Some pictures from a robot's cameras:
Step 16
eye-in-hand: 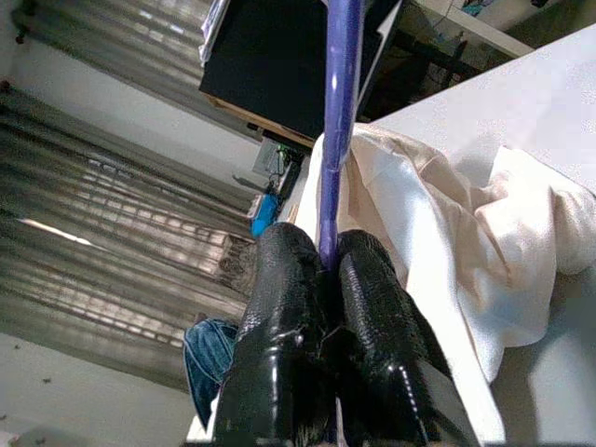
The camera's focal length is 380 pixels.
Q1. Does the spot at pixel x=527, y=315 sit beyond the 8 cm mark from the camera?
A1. Yes.

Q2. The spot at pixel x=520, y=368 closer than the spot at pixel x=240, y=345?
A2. No.

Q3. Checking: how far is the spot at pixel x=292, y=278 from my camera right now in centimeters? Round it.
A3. Approx. 7 cm.

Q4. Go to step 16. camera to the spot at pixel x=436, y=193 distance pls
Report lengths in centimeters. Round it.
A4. Approx. 22 cm.

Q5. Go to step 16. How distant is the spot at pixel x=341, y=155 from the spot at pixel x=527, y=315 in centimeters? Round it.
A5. Approx. 18 cm.

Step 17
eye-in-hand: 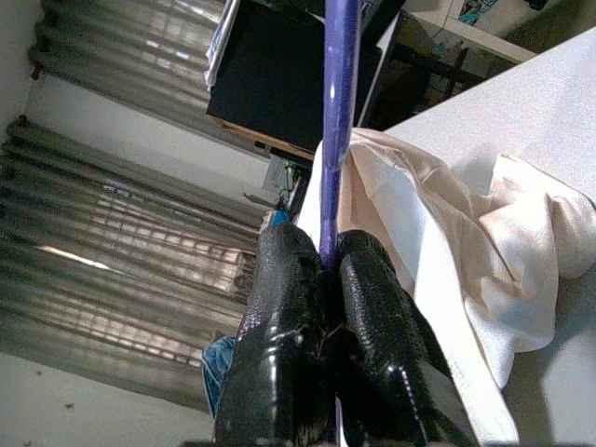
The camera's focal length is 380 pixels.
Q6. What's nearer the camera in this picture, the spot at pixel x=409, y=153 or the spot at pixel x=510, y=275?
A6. The spot at pixel x=510, y=275.

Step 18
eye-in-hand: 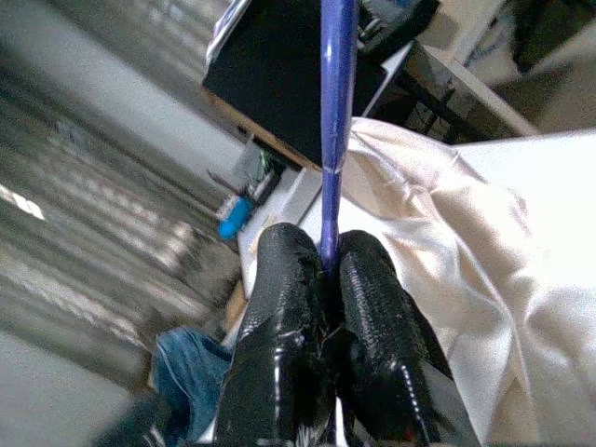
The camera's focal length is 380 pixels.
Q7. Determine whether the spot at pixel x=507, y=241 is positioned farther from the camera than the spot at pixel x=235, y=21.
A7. No.

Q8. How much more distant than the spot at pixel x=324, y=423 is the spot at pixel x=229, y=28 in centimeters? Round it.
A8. Approx. 77 cm.

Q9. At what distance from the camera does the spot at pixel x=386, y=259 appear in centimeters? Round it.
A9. Approx. 8 cm.

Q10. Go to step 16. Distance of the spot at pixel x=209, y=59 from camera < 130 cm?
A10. Yes.

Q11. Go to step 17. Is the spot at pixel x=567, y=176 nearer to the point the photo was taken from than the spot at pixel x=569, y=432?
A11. No.

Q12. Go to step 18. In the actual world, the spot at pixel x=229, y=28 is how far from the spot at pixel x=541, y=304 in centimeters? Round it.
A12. Approx. 83 cm.

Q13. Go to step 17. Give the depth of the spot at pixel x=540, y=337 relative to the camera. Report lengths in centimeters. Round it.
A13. Approx. 19 cm.

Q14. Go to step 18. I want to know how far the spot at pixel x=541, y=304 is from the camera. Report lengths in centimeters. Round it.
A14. Approx. 23 cm.

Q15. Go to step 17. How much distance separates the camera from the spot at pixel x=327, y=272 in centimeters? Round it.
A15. Approx. 8 cm.

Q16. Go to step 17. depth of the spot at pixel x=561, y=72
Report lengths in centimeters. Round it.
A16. Approx. 25 cm.

